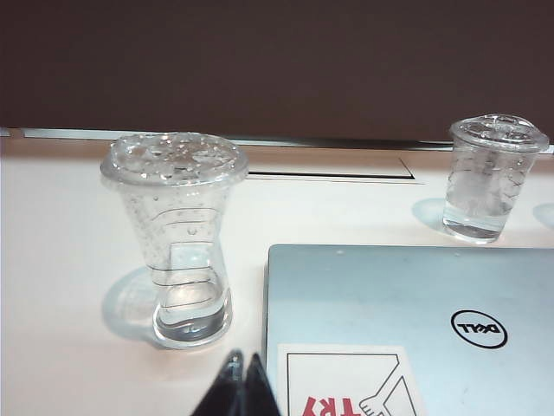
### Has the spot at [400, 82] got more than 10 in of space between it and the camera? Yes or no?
yes

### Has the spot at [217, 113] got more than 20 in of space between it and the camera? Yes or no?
yes

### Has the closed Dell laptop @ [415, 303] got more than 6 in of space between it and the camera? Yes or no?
yes

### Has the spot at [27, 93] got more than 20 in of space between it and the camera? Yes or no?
yes

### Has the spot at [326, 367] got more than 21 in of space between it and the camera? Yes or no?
no

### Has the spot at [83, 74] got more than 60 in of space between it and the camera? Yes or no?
no

